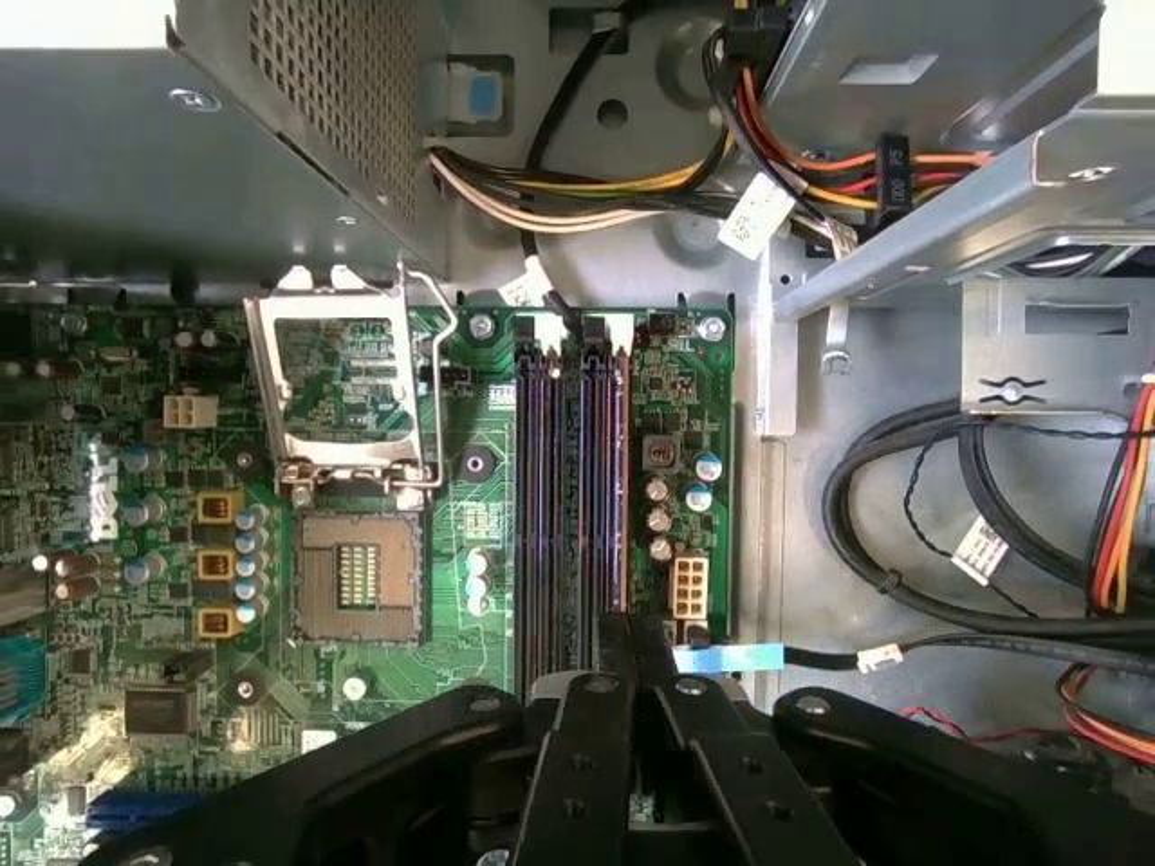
the processor socket grip opening: 4.0 centimetres
d(the ram near column 623, row 524, the processor socket near column 354, row 576): 8.9 centimetres
the ram distance from viewpoint: 21.6 centimetres
true distance the white end clips near column 547, row 331 to the green board near column 107, row 540: 16.1 centimetres
